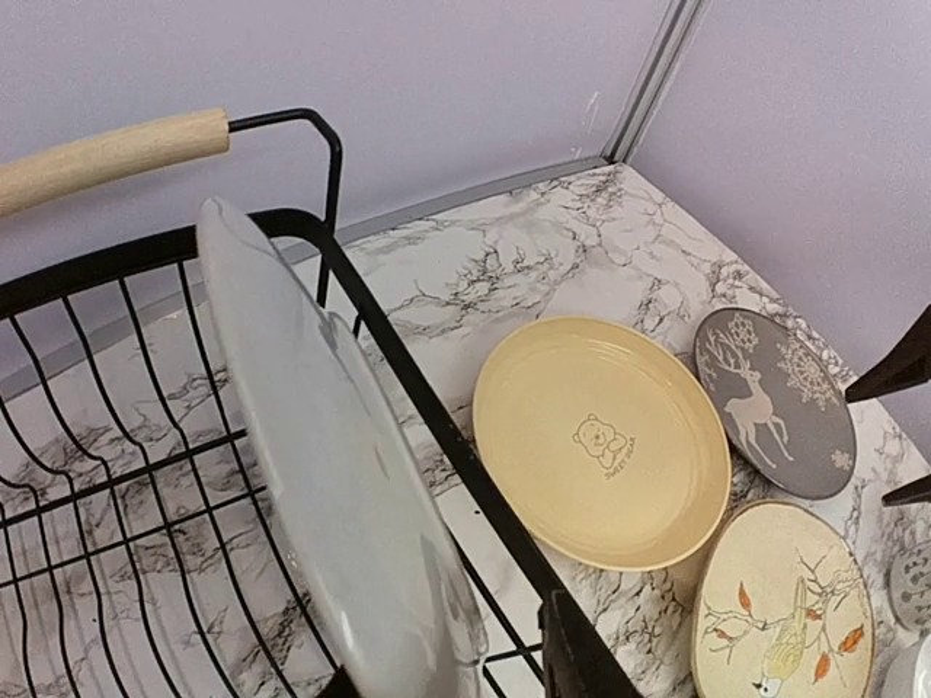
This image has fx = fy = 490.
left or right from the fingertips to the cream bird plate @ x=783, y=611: Right.
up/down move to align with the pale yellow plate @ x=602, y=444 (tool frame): 108 mm down.
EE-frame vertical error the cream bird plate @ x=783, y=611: 196 mm down.
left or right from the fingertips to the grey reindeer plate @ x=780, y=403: Right.
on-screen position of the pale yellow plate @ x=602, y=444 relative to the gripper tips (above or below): Above.
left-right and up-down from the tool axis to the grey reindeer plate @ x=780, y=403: 294 mm right and 120 mm down.
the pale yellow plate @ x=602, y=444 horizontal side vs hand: Right.
